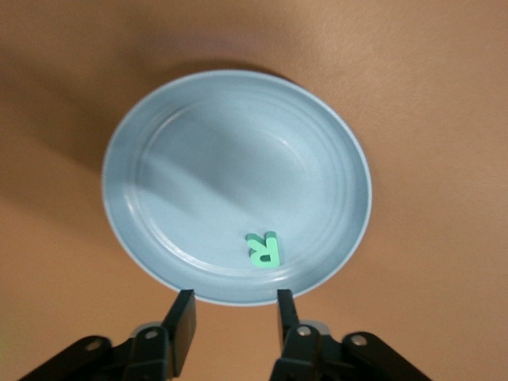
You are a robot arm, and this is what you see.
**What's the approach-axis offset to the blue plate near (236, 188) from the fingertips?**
about 0.080 meters

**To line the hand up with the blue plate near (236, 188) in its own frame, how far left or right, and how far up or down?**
0.003 meters to the left, then 0.053 meters up

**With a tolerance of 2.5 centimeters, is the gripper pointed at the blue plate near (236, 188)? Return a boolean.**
false

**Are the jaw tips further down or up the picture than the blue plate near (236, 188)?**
down

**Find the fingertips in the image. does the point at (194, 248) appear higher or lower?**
higher

